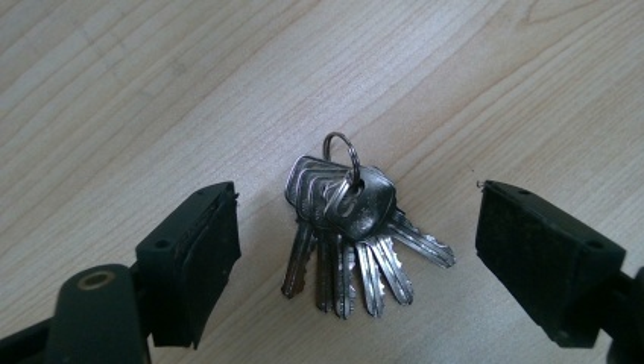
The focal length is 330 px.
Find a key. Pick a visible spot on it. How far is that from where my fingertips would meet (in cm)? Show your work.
Where the fingertips would meet: pixel (350, 203), depth ~ 11.4 cm
Key: pixel (374, 291), depth ~ 11.9 cm
Forward = object depth - fingertip depth = 11.9 - 11.4 = 0.5 cm
Right of the fingertips ~ 0.9 cm
Down from the fingertips ~ 3.2 cm
Total distance = sqrt(forward**2 + right**2 + down**2) = sqrt(0.5**2 + 0.9**2 + 3.2**2) = 3.4 cm
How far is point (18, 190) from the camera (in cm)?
12.2
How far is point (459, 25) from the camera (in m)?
0.125
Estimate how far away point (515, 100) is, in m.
0.124
